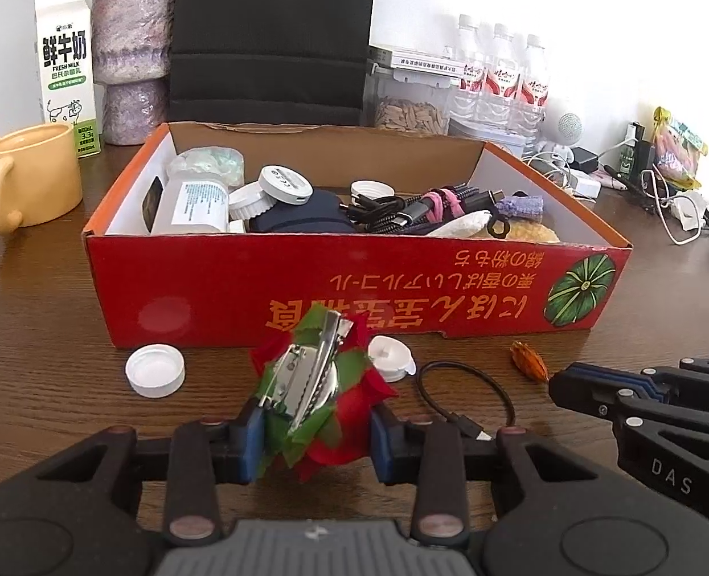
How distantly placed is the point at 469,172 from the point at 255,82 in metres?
0.29

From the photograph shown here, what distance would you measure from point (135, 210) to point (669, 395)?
30.9cm

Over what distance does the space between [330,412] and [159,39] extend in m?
0.54

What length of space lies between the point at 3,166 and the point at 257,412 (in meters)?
0.32

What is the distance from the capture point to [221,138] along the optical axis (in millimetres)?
364

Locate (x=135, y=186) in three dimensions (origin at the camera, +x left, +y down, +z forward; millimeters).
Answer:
(137, -66, 238)

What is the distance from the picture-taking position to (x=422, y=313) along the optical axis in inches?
9.23

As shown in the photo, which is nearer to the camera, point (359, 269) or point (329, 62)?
point (359, 269)

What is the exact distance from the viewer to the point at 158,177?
0.964ft

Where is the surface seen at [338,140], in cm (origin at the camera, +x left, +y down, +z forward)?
(1.4, -14.2, 39.3)

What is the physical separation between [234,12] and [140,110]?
0.608 feet

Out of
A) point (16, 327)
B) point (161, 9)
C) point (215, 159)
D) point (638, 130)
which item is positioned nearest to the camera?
point (16, 327)

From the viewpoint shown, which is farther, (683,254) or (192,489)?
(683,254)

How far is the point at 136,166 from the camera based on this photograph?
247 mm

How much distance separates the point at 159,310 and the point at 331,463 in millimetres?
121

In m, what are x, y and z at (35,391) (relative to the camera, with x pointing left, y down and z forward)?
(0.165, 0.053, 0.171)

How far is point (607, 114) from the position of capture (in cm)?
67.3

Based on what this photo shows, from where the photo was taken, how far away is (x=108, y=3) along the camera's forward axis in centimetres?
38.3

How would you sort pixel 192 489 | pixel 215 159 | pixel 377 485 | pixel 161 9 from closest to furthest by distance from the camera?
1. pixel 192 489
2. pixel 377 485
3. pixel 215 159
4. pixel 161 9

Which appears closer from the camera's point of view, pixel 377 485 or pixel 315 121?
pixel 377 485

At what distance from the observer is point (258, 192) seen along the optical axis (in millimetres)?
297

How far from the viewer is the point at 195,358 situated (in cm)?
21.2

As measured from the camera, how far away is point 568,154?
66.6cm
